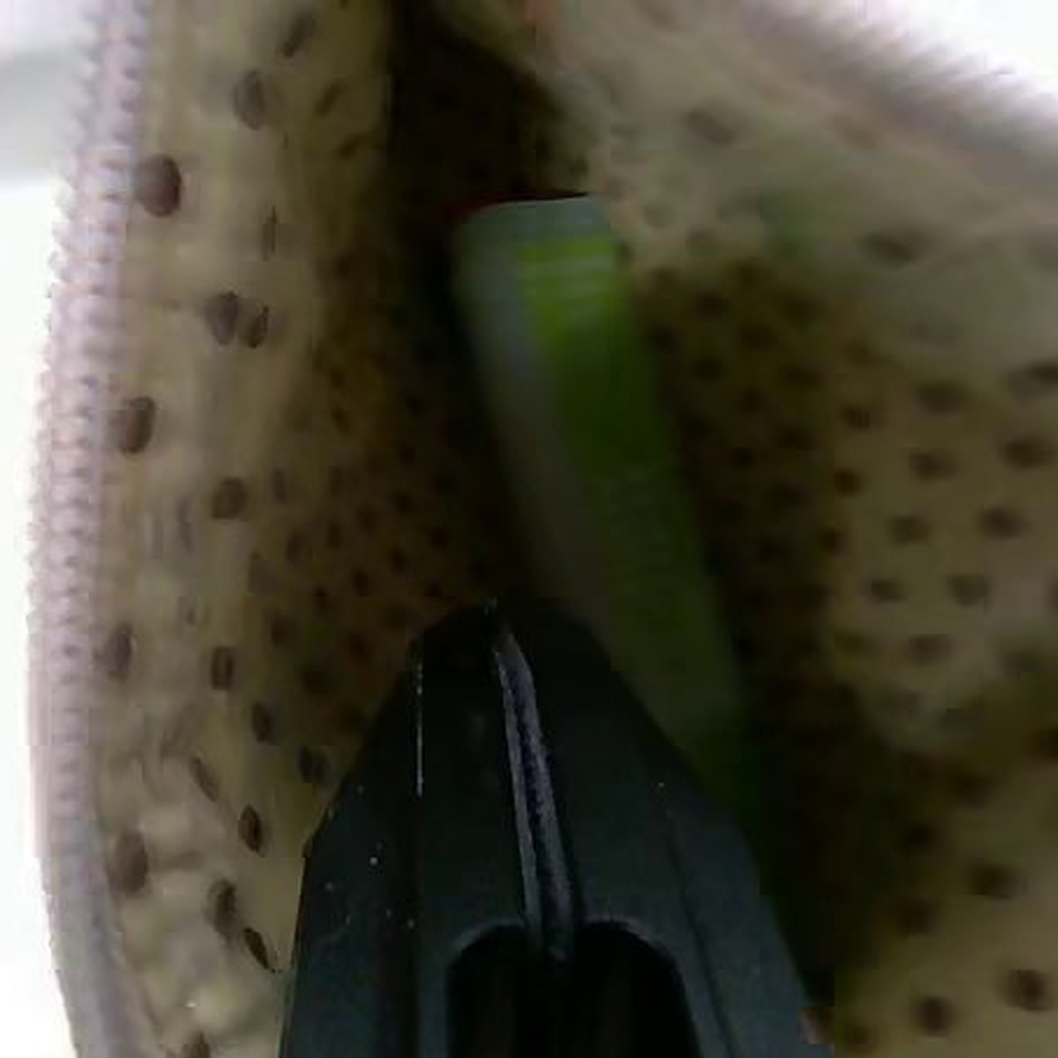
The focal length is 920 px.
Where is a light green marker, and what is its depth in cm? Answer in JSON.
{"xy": [614, 492], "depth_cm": 12.0}
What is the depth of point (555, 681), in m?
0.073
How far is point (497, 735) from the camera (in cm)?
6.9
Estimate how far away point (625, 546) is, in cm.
11.9
